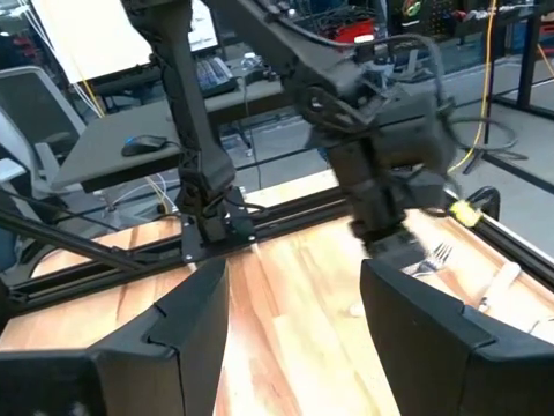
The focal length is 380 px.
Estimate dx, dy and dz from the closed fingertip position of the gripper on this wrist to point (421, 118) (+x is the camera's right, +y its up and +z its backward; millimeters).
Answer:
(126, 102, -240)

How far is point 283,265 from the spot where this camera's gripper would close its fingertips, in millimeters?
470

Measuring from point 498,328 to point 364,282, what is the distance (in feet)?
0.13

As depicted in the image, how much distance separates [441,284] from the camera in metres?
0.48

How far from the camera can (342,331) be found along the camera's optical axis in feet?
1.48

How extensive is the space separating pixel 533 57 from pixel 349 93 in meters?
3.19

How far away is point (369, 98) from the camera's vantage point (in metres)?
0.39

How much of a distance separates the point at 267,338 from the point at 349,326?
101mm

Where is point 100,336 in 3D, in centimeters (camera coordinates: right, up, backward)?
(-24.8, -18.1, -51.8)

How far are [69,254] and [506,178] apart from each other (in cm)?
228.9

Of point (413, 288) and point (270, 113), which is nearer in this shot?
point (413, 288)

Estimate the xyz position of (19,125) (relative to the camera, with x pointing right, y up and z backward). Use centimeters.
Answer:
(-134.6, 43.1, -190.1)

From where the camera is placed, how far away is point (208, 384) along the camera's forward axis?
3.07 inches

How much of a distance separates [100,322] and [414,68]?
11.413 feet

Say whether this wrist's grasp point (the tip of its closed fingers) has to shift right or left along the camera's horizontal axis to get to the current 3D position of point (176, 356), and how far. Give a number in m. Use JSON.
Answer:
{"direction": "left", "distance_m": 0.024}

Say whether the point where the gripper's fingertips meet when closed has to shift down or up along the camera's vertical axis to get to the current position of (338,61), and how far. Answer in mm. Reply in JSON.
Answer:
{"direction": "up", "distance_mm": 169}

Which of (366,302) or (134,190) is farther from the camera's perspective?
(134,190)

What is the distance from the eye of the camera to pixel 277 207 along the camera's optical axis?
69.2 cm

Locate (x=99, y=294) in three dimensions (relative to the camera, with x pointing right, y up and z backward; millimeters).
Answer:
(-289, -140, -601)

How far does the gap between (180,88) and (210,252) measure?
261mm

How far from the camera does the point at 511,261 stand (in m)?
0.48

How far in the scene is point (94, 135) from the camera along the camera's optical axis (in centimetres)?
122.0

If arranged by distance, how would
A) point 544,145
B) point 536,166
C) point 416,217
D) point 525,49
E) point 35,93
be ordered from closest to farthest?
point 416,217 → point 35,93 → point 536,166 → point 544,145 → point 525,49

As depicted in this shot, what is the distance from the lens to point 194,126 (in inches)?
20.25

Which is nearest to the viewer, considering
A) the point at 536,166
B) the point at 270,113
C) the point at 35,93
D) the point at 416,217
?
the point at 416,217

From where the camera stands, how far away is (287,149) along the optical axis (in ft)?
10.27
